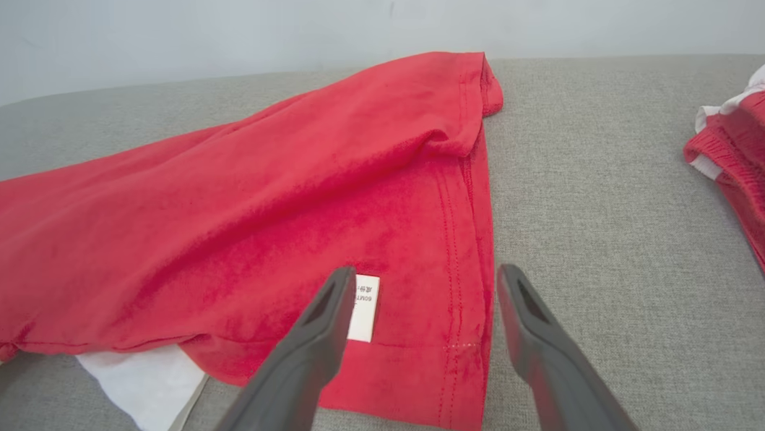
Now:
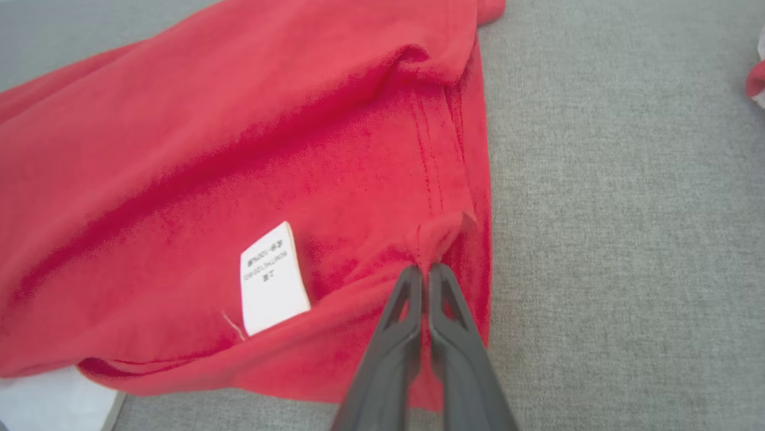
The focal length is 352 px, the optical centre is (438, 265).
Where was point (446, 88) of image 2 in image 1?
[459, 159]
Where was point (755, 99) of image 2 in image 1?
[693, 164]
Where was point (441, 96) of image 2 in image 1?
[456, 165]
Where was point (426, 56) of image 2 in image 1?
[446, 137]
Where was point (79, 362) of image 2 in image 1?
[187, 341]
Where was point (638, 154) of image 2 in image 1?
[603, 203]
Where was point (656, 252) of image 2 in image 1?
[618, 272]
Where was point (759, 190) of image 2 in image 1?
[697, 228]
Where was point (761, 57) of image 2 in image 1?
[698, 134]
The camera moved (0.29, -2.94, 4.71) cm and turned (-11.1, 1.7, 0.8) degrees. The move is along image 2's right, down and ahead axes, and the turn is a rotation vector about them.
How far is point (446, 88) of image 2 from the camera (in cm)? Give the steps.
Match in image 1: (459, 159)
Lens distortion: small
Corrected for the turn = (459, 159) rotated by (11.1, -1.7, -0.8) degrees = (448, 79)
Disparity in y = 79 - 88 = -9 px, too small to triangulate
Depth ≈ 17.0 cm
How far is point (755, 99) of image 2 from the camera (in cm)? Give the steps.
Match in image 1: (693, 164)
Lens distortion: too large to triangulate
Depth ≈ 16.3 cm
